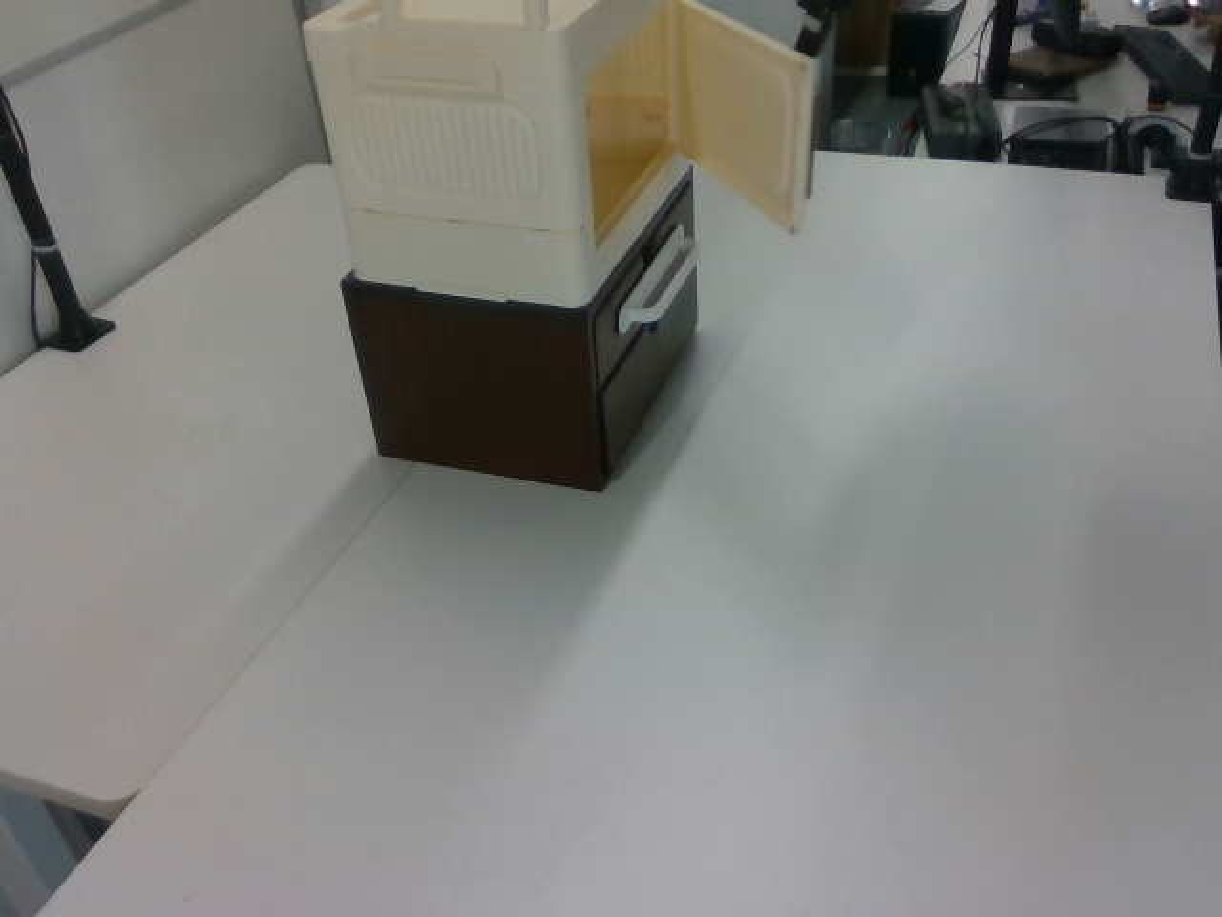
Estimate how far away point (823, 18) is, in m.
1.057
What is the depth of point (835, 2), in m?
1.050
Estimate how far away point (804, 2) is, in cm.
104.2
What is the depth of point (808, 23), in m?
1.067
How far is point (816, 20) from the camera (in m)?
1.059
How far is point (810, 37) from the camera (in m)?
1.070
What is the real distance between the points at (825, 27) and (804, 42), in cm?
2.3
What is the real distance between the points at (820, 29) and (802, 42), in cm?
1.9
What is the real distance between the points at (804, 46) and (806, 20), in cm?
2.4
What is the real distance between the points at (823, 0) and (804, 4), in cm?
2.1
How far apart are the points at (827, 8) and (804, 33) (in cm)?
3.2
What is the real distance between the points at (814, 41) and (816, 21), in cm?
2.0
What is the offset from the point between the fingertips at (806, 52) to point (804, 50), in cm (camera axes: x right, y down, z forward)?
-0.3, 0.1, -0.7
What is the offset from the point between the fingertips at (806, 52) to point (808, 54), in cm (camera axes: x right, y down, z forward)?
0.0, 0.5, -0.8
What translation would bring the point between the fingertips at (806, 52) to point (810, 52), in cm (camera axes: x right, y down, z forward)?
0.2, 0.3, -1.0
